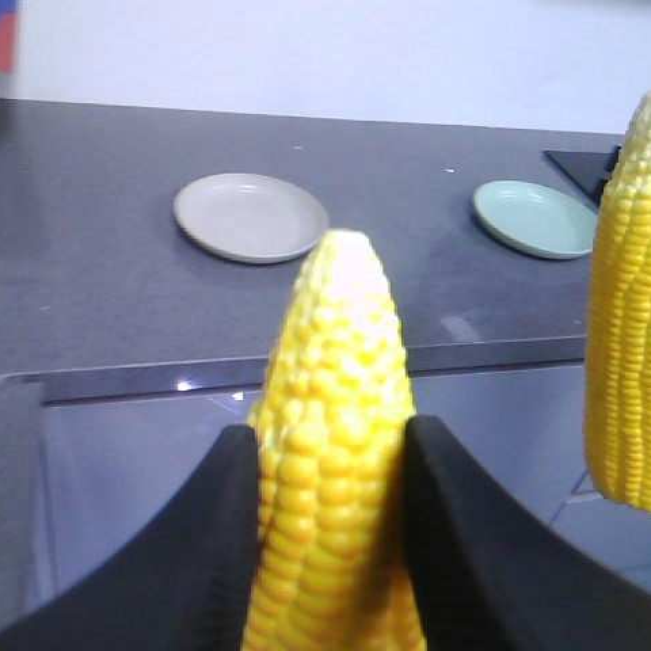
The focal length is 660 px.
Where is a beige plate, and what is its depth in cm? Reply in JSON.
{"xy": [248, 216], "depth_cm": 85.9}
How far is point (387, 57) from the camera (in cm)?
120.7
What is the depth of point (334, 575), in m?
0.110
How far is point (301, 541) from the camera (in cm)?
10.9
